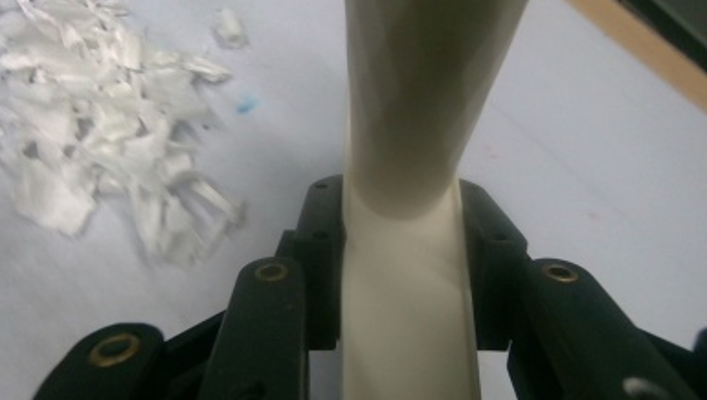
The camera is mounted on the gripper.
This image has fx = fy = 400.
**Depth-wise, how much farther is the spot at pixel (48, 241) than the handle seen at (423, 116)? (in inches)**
About 3.2 inches further away.

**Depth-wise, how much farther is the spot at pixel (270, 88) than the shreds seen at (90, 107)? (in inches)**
About 1.2 inches further away.

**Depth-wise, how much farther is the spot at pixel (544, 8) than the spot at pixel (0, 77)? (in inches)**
About 5.3 inches further away.

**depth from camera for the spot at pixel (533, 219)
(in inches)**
Maybe 8.7 inches.

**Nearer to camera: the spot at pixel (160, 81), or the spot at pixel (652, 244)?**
It looks like the spot at pixel (160, 81) is nearer.

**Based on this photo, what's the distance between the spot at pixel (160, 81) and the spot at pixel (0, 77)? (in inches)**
Estimated: 2.4 inches.

